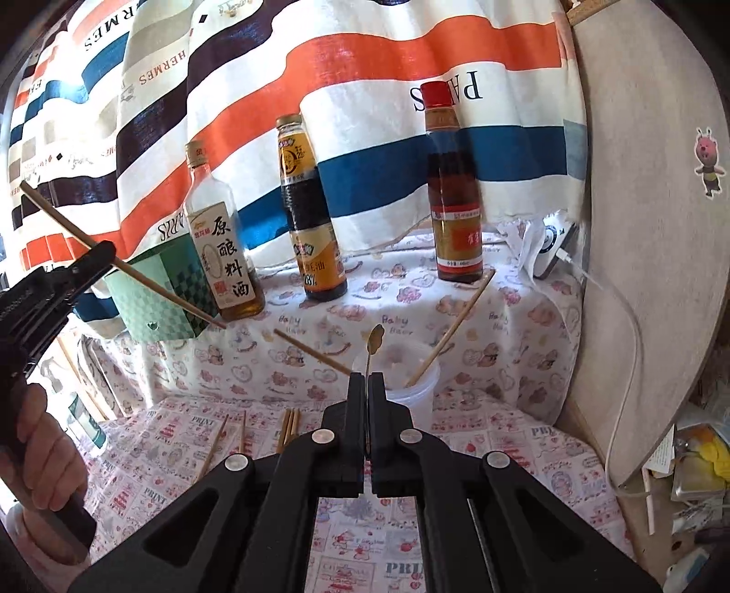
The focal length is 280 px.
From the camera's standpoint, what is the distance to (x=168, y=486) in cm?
26.3

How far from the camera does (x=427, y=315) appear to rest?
12.73 inches

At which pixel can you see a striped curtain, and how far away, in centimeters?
(365, 69), 21.4 centimeters

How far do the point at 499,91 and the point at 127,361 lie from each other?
2.512ft

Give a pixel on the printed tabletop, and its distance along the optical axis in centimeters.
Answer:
(479, 347), 34.0 centimeters

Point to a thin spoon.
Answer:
(375, 340)

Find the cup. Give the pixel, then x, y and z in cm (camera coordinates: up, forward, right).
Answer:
(413,383), at (-7.6, 27.2, 4.9)

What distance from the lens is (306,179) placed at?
0.30m

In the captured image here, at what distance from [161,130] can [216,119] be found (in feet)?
0.41

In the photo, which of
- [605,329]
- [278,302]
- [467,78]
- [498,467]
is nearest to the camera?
[498,467]

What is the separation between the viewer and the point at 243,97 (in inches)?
10.32

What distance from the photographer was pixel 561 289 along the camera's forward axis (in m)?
0.29

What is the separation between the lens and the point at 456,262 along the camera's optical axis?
332 mm

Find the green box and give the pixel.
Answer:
[144,313]

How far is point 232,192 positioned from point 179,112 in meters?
0.19

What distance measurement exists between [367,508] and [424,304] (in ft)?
0.79

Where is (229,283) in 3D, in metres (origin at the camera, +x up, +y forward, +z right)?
(0.033, 0.344, -0.182)

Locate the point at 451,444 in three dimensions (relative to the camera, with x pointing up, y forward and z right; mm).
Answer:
(-165, 299, 105)

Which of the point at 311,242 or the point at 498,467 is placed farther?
the point at 311,242

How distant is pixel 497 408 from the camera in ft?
1.10

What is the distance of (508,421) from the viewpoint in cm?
31.4

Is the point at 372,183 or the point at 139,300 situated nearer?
the point at 372,183
